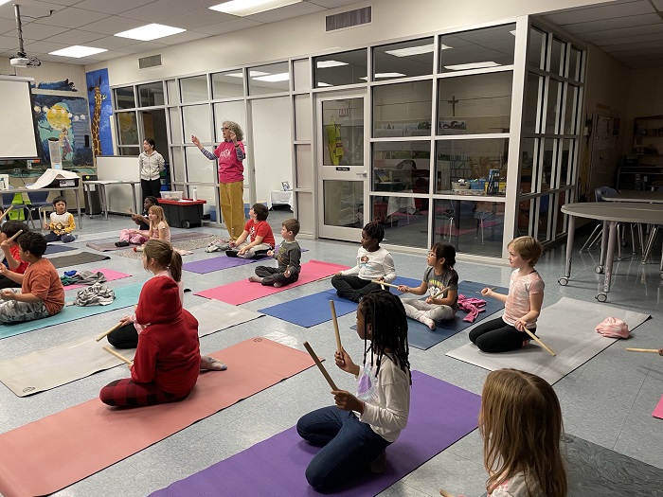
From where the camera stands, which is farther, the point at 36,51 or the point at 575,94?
the point at 36,51

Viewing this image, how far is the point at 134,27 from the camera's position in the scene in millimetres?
7758

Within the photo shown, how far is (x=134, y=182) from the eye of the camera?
386 inches

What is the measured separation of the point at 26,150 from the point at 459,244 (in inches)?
324

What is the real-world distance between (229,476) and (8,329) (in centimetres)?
283

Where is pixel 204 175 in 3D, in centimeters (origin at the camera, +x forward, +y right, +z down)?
(934, -240, -137)

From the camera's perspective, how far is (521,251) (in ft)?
10.5

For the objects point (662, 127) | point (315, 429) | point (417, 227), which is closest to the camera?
point (315, 429)

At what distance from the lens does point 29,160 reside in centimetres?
995

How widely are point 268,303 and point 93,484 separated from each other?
251cm

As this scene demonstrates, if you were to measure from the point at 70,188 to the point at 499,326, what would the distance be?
855 centimetres

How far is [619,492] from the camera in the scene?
194cm

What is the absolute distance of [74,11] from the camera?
268 inches

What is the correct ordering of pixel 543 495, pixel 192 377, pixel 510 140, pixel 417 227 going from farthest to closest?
pixel 417 227
pixel 510 140
pixel 192 377
pixel 543 495

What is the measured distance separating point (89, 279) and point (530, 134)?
5261 mm

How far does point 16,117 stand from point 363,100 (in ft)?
21.9

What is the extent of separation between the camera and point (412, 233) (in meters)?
6.82

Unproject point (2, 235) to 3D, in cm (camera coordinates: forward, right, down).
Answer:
(437, -290, -12)

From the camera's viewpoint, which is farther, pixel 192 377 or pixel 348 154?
pixel 348 154

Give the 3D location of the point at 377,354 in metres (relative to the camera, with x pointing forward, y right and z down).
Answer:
(1.96, 0.18, 0.42)

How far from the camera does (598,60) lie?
770cm

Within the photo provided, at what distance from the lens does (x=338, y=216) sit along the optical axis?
757 centimetres

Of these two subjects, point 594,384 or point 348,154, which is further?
point 348,154
